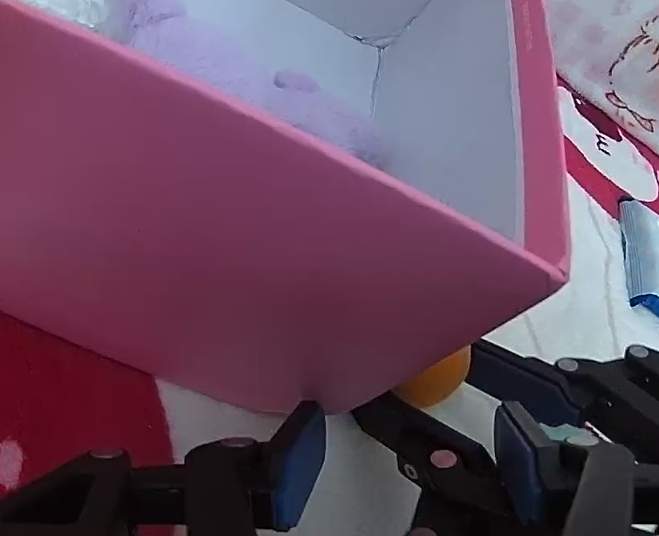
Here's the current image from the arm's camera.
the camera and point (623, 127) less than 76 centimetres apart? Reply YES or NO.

YES

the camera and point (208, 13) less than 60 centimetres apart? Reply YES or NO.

YES

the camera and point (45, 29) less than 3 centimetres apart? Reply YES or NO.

NO

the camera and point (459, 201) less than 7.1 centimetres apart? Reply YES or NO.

NO

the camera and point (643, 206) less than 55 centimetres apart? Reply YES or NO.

YES

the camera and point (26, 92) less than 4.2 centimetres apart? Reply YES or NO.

NO

